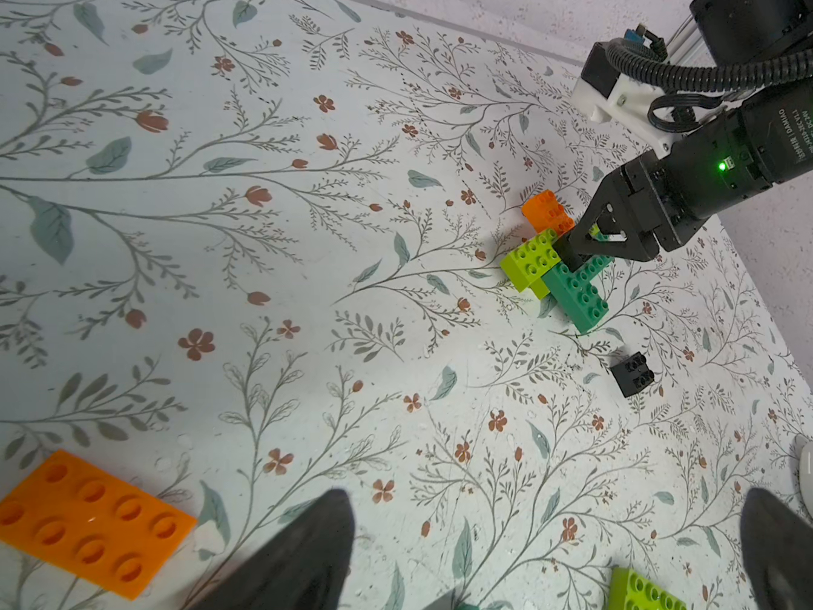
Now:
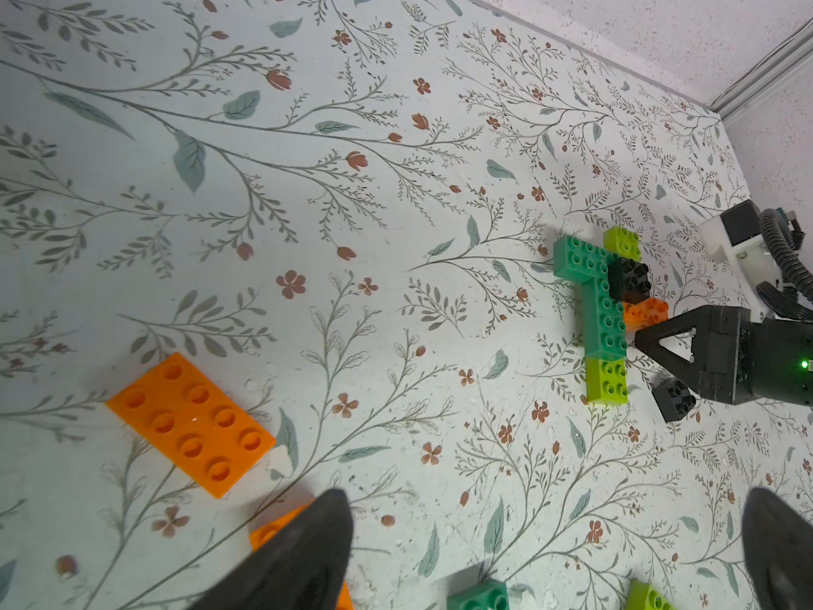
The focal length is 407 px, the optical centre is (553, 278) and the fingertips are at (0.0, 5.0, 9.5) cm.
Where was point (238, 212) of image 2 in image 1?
[122, 277]
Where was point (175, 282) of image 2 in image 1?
[51, 369]
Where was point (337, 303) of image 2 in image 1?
[254, 354]
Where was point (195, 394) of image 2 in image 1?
[87, 492]
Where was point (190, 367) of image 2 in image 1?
[78, 463]
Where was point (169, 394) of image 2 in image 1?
[54, 499]
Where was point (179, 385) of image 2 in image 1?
[66, 486]
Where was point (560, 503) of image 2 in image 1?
[530, 508]
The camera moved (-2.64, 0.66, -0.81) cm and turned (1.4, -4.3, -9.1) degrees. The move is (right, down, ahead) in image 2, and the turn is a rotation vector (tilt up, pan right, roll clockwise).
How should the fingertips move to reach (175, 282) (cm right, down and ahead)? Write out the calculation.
Same point in image 1: (51, 369)
Lens distortion: small
With the camera's turn undone = (51, 369) rotated by (-1.4, 4.3, 9.1) degrees = (112, 299)
Disparity in x = 112 - 175 = -63 px
Pixels from centre = 112 - 553 = -441 px
Depth = (focal length · move right - pixels from centre · move ahead) / disparity = (407 · (-2.64) - (-441) · (-0.81)) / (-63) = (-1074.48 - 357.21) / (-63) = -1431.69 / (-63) = 22.7 cm
Right of the camera = (x - centre x) · depth / focal length = (175 - 553) · 22.7 / 407 = -21.1 cm
Down from the camera = (y - centre y) · depth / focal length = (282 - 278) · 22.7 / 407 = 0.2 cm
From the fingertips = (right, down, depth) - fingertips = (-21.1, 0.2, 22.7) - (0.0, 5.0, 9.5) = (-21.1, -4.8, 13.2) cm
Between the fingers? no
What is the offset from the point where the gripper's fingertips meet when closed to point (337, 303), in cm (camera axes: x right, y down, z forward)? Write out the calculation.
Same point in image 1: (254, 354)
Lens distortion: small
With the camera's turn undone = (254, 354) rotated by (-1.4, 4.3, 9.1) degrees = (289, 316)
Disparity in x = 289 - 337 = -48 px
Pixels from centre = 289 - 553 = -264 px
Depth = (focal length · move right - pixels from centre · move ahead) / disparity = (407 · (-2.64) - (-264) · (-0.81)) / (-48) = (-1074.48 - 213.84) / (-48) = -1288.32 / (-48) = 26.8 cm
Right of the camera ≈ -14.2 cm
Down from the camera ≈ 1.5 cm
From the fingertips = (right, down, depth) - fingertips = (-14.2, 1.5, 26.8) - (0.0, 5.0, 9.5) = (-14.2, -3.5, 17.3) cm
Between the fingers? no
